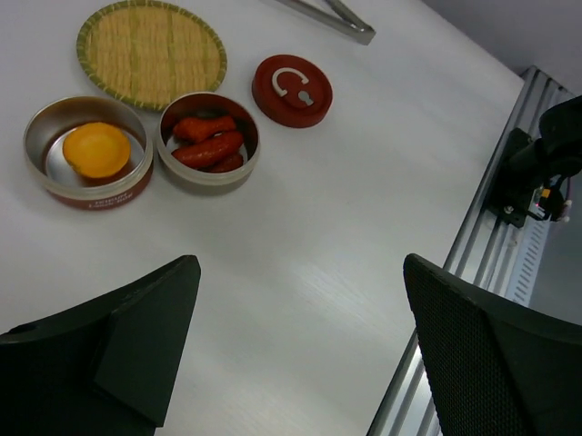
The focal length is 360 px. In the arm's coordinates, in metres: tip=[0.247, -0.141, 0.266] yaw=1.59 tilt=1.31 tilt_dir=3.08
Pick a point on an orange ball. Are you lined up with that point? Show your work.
Orange ball: at (95, 151)
Where the gripper would land if lowered vertically: (237, 332)
Offset right in the image ≈ -0.163 m
Offset up in the image ≈ 0.169 m
Image right, in the arm's axes = (cos(yaw), sin(yaw)) = (cos(1.59), sin(1.59)) = (-0.019, 1.000)
Image up, in the arm's axes = (-sin(yaw), cos(yaw)) = (-1.000, -0.019)
Move = offset right × image right + offset up × image up = -0.163 × (-0.019, 1.000) + 0.169 × (-1.000, -0.019) = (-0.166, -0.166) m
Target = tip + move = (0.247, -0.141) + (-0.166, -0.166) = (0.081, -0.307) m
Length of the move = √((-0.166)² + (-0.166)²) = 0.235 m
Lined up (within 0.02 m)? 0.235 ≥ 0.02, so no
